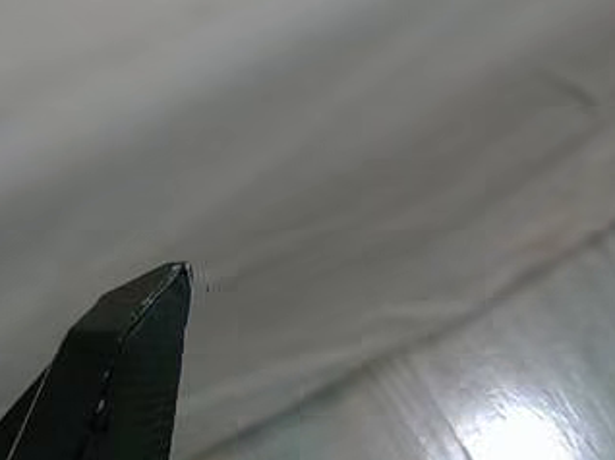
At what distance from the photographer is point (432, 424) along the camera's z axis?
1.767 ft

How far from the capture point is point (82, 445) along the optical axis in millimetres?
77

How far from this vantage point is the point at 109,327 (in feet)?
0.298

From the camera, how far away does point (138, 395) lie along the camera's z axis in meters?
0.091

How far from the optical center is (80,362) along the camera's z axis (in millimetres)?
86

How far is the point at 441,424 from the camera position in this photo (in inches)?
21.19

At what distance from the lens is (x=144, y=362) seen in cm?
9.4

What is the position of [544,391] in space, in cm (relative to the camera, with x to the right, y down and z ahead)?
(16.5, 11.2, 54.1)

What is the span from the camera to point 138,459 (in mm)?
90

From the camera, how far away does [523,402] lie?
0.542 meters
